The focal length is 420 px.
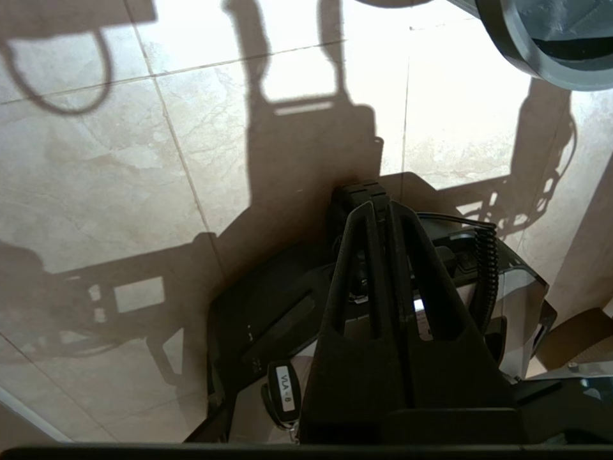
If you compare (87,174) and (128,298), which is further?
(128,298)

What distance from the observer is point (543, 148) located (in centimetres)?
72.2

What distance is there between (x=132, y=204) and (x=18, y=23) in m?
0.21

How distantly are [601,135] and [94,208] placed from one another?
866mm

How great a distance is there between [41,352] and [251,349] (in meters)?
0.38

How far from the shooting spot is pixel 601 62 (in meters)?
0.29

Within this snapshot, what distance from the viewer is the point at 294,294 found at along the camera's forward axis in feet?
1.50

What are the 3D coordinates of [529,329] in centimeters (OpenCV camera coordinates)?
(32.7, 14.7, 57.9)

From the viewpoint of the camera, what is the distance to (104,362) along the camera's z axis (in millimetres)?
701

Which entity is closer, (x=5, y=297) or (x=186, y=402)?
(x=5, y=297)

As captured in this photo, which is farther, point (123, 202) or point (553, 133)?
point (553, 133)

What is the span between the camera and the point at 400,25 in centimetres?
51.3

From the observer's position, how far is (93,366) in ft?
2.29

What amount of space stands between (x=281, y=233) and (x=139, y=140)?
0.24m

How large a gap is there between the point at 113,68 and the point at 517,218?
0.74m

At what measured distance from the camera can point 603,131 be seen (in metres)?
0.74

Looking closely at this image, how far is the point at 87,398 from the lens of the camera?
74.2cm

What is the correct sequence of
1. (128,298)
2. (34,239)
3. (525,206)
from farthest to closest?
(525,206)
(128,298)
(34,239)

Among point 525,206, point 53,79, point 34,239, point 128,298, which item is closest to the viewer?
point 53,79

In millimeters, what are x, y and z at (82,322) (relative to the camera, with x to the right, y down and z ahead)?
(-327, 137, 637)

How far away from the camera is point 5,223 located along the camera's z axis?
1.668 feet

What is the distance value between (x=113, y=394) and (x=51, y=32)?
594mm

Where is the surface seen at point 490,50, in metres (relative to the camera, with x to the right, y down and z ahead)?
(0.265, -0.258, 0.575)
